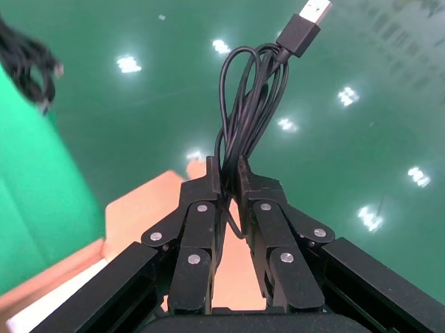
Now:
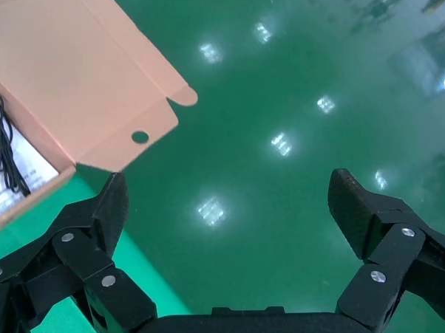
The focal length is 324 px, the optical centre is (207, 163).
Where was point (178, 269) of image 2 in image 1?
out of view
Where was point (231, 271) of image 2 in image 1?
out of view
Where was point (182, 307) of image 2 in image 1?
out of view
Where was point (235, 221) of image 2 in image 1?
out of view
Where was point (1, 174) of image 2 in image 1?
out of view
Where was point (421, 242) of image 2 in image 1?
on the gripper
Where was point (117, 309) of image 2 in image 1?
on the gripper
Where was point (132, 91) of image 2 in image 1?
[246, 288]
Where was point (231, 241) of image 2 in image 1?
out of view
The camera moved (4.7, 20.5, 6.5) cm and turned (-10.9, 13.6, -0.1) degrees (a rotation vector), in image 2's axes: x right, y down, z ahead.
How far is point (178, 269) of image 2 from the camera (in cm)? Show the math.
In image 1: out of view, so can't triangulate
Depth by eye ≈ 46.3 cm
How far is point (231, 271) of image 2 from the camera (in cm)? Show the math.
In image 1: out of view, so can't triangulate
Depth by eye ≈ 50.9 cm
